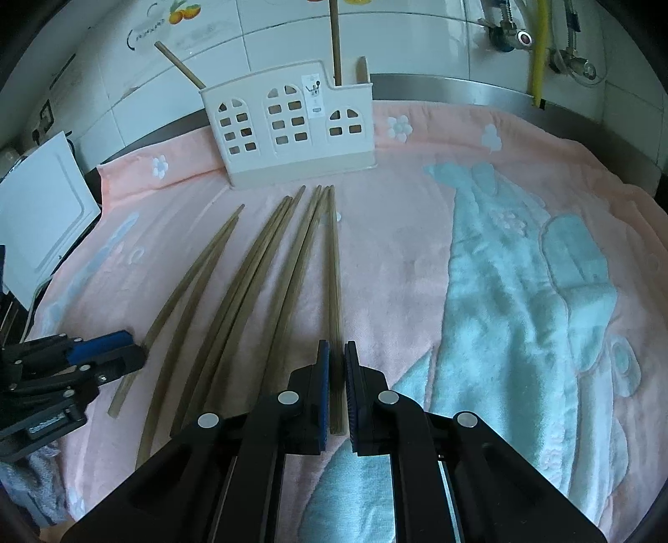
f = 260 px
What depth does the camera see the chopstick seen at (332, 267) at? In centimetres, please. 18.0 cm
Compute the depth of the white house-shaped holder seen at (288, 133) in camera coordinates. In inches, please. 9.9 in
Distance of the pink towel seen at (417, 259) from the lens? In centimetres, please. 17.7 cm
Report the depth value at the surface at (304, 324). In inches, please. 6.0 in
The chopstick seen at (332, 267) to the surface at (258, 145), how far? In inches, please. 7.6 in
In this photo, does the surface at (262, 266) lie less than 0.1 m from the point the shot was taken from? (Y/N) N
